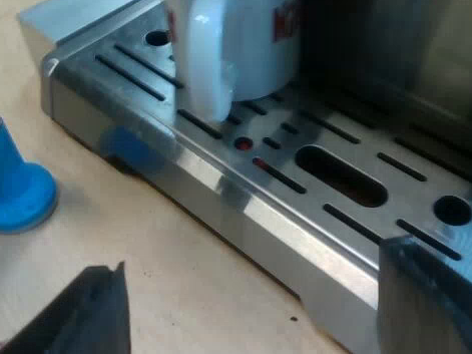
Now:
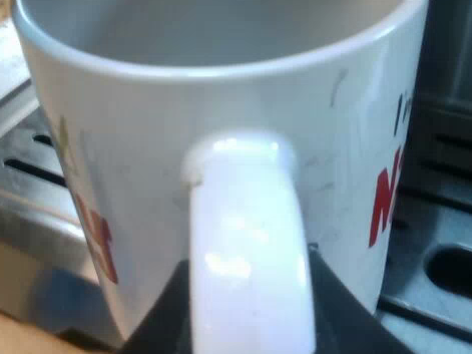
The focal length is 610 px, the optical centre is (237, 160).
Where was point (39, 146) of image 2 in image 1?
[115, 51]
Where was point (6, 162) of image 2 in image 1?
[96, 57]
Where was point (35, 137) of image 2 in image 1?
[114, 45]
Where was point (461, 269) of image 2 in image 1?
[317, 161]
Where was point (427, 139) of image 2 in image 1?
[336, 90]
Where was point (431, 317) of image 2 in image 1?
[286, 177]
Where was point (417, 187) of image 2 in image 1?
[315, 115]
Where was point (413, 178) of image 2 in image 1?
[316, 109]
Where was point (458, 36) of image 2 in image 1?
[363, 31]
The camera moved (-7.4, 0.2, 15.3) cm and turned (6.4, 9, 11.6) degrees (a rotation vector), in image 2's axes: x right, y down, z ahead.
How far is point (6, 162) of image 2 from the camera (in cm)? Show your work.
In image 1: (96, 57)
Lens distortion: small
Corrected for the turn = (96, 57) rotated by (-6.4, -9, -11.6) degrees = (-19, 164)
Parallax in x = -19 - 6 = -25 px
Pixels from centre = -19 - 237 = -256 px
Depth = (focal length * move right - pixels from centre * move ahead) / parallax = (610 * (-7.4) - (-256) * 15.3) / (-25) = (-4514 - (-3916.8)) / (-25) = -597.2 / (-25) = 23.9 cm
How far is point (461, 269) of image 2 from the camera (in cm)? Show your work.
In image 1: (317, 161)
Lens distortion: small
Corrected for the turn = (317, 161) rotated by (-6.4, -9, -11.6) degrees = (227, 222)
Parallax in x = 227 - 461 = -234 px
Pixels from centre = 227 - 237 = -10 px
Depth = (focal length * move right - pixels from centre * move ahead) / parallax = (610 * (-7.4) - (-10) * 15.3) / (-234) = (-4514 - (-153)) / (-234) = -4361 / (-234) = 18.6 cm
